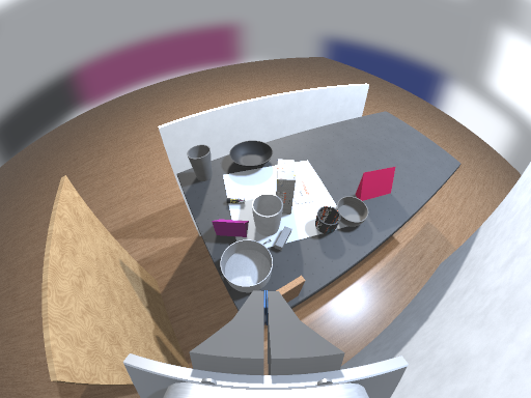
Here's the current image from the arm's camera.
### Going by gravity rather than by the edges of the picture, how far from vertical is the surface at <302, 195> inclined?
90°

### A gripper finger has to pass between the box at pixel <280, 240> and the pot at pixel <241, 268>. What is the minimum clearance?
0.032m

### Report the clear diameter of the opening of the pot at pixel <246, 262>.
0.106m

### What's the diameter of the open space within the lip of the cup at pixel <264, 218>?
0.064m

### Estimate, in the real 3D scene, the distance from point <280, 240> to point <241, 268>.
0.113m

